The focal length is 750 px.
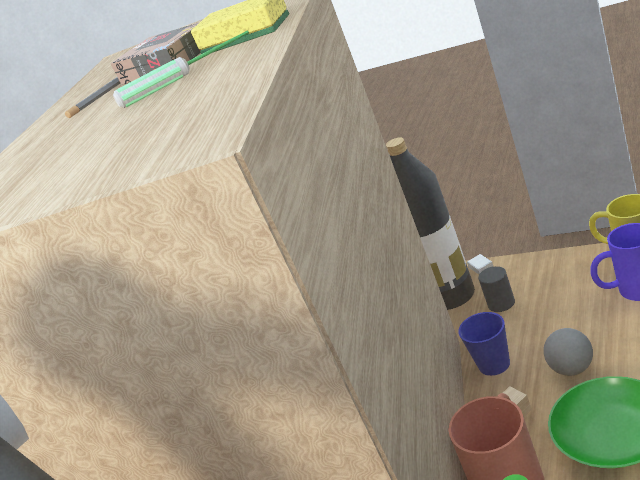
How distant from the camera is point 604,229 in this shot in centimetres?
286.4

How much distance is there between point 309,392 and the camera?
59.3cm

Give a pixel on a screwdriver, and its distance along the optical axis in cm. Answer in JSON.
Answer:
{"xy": [161, 77], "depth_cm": 71.9}

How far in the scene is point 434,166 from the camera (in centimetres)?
386.0

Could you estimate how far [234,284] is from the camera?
54.4cm

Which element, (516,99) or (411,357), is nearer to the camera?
(411,357)

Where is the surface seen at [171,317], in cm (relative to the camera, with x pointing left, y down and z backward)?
(11.3, 5.9, -56.7)

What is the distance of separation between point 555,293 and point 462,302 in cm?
15.6

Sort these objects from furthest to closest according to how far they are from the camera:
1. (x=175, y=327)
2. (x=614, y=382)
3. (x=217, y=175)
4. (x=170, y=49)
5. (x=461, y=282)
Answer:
(x=461, y=282)
(x=614, y=382)
(x=170, y=49)
(x=175, y=327)
(x=217, y=175)

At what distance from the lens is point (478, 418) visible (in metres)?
0.95

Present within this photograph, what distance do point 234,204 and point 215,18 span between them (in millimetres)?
343

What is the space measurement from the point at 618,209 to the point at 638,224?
0.10 meters

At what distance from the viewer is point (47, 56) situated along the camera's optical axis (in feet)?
14.02

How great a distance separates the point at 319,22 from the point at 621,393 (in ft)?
2.02

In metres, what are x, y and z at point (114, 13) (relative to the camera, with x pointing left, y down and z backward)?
(1.278, -1.409, -4.647)

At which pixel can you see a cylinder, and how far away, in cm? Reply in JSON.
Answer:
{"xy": [496, 289], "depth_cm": 121.3}

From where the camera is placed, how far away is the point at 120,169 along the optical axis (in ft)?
1.83

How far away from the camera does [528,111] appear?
8.834 ft

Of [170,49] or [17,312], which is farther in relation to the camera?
[170,49]
